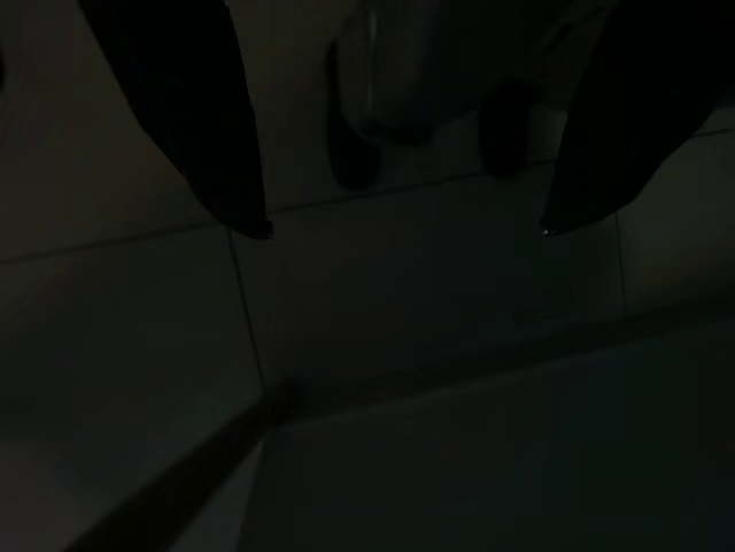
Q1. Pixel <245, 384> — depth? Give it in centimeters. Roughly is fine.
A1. 68cm.

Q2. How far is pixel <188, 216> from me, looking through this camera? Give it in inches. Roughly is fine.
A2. 25in.

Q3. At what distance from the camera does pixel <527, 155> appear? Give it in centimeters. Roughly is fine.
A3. 68cm.

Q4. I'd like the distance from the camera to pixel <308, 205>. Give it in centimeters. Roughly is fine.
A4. 66cm.

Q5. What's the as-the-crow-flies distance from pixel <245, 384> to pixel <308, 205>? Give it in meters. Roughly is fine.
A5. 0.28m.

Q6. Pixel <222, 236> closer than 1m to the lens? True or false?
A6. True.

